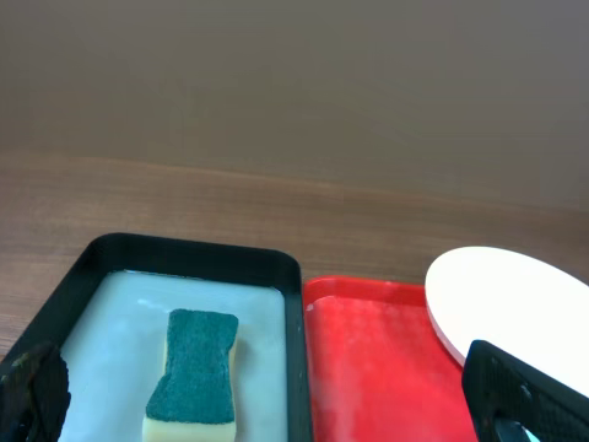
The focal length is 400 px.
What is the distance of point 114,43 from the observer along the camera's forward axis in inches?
20.47

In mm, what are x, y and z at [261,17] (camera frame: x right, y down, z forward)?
(-43, -264, 515)

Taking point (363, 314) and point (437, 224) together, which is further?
point (437, 224)

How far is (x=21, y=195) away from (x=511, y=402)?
0.544 metres

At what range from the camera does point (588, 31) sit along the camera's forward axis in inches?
21.48

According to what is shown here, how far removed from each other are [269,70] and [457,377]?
433 mm

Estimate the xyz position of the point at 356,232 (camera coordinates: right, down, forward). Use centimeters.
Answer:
(7.7, 1.5, 50.9)

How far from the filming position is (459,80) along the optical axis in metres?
0.567

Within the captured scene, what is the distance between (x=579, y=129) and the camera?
0.612m

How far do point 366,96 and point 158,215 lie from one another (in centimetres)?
33.0

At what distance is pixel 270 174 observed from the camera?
62.4 centimetres

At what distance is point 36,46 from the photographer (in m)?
0.515

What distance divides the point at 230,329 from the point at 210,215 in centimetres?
22.7

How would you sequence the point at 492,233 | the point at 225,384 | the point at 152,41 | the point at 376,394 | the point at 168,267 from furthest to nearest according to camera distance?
1. the point at 492,233
2. the point at 152,41
3. the point at 168,267
4. the point at 376,394
5. the point at 225,384

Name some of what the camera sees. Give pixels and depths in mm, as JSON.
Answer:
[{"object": "white plate", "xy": [536, 322], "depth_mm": 392}]

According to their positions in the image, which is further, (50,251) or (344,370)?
(50,251)

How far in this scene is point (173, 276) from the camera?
0.373 m

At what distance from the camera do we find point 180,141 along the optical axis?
0.591 m
